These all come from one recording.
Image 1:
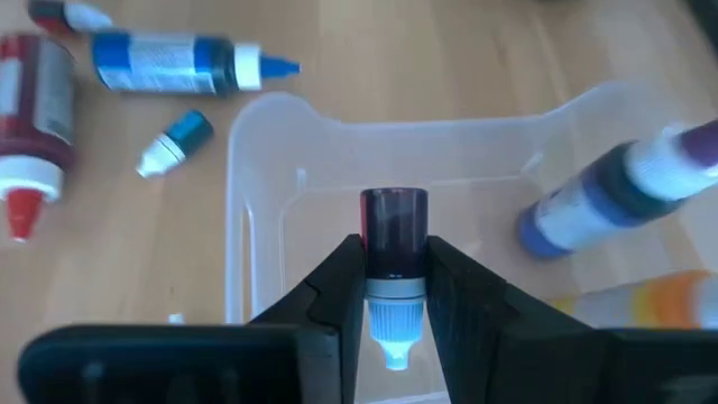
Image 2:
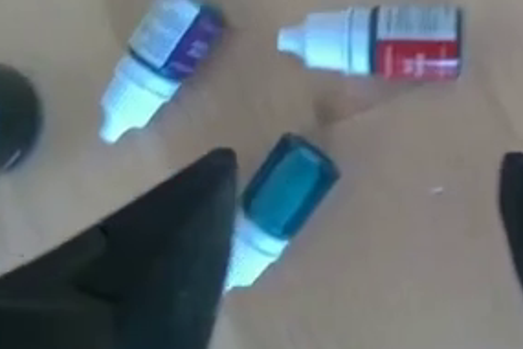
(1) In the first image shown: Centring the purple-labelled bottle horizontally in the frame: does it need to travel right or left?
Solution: left
